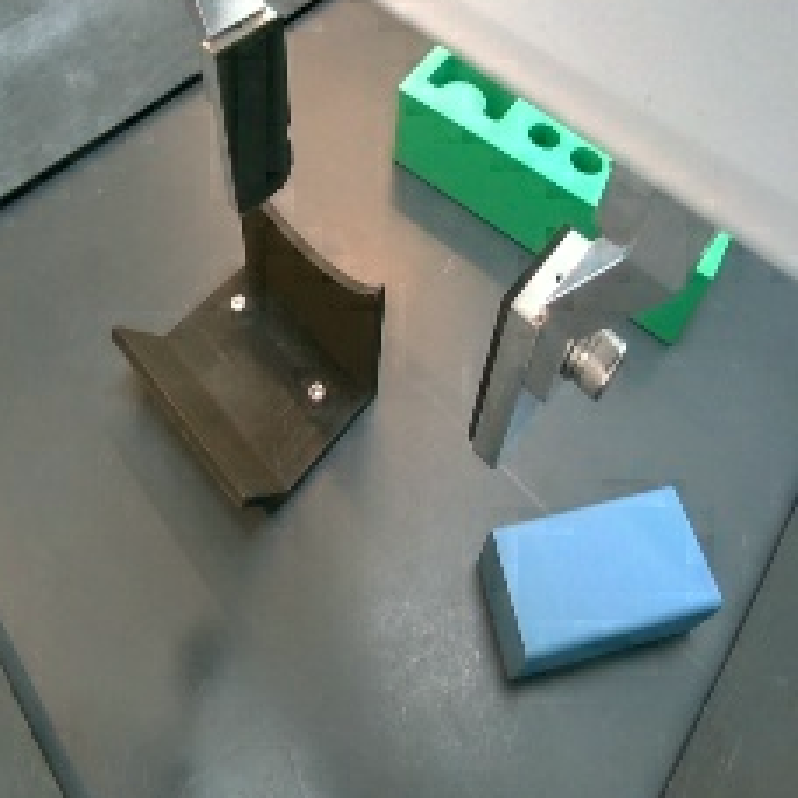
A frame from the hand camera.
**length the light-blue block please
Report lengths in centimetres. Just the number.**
10

